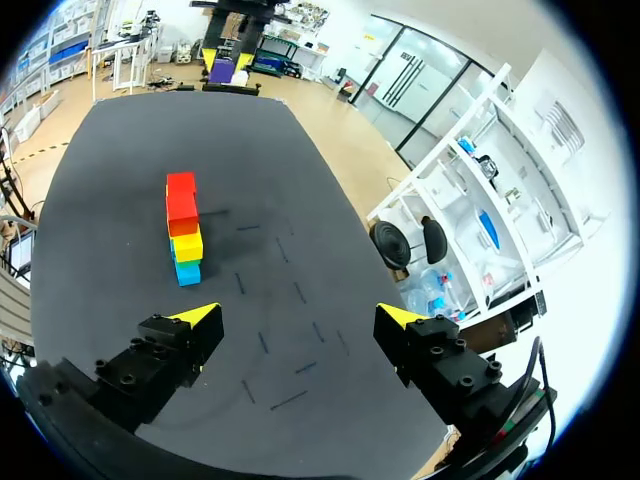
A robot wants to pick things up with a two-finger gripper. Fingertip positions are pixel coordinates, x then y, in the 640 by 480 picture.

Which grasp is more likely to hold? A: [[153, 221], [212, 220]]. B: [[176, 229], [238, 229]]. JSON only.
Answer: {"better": "A", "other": "finger_hits_object"}

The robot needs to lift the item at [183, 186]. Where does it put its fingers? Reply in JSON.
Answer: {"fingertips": [[159, 223], [205, 219]]}

